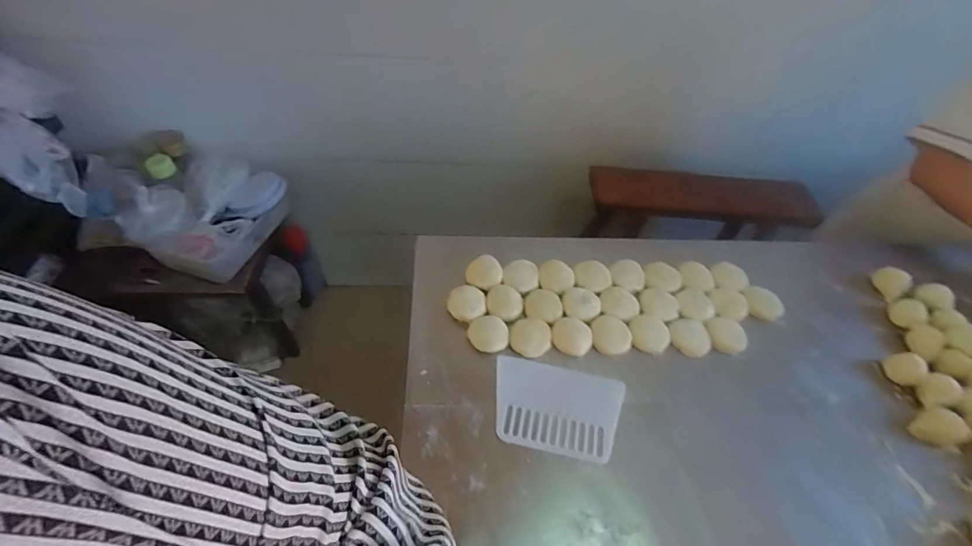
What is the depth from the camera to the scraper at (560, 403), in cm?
56.2
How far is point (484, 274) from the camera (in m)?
0.661
